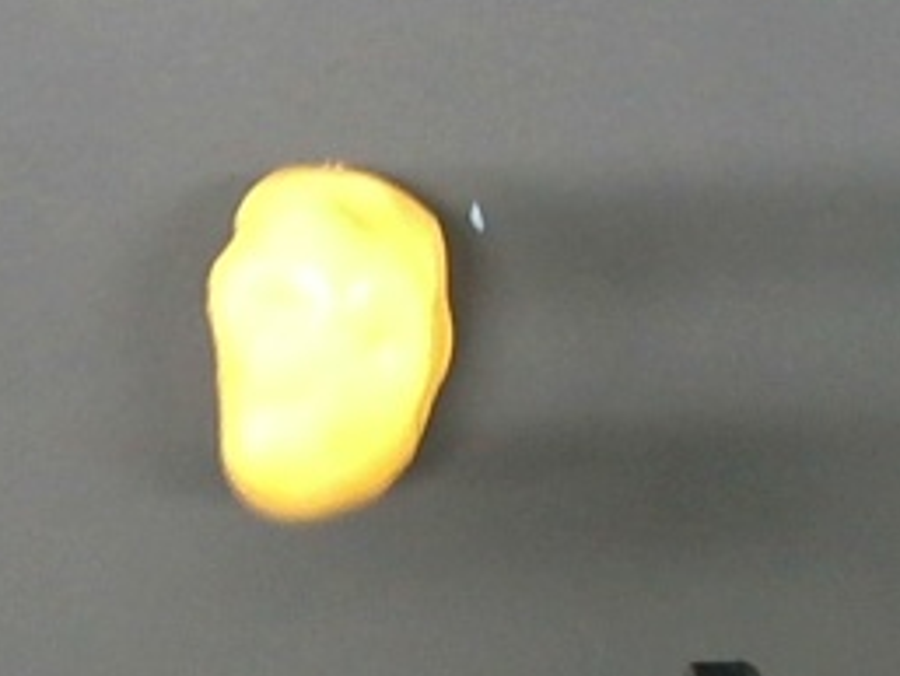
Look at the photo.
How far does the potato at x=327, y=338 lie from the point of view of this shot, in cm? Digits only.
33.4
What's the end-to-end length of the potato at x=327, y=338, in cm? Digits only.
8.9
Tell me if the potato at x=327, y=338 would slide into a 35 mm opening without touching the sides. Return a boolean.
false
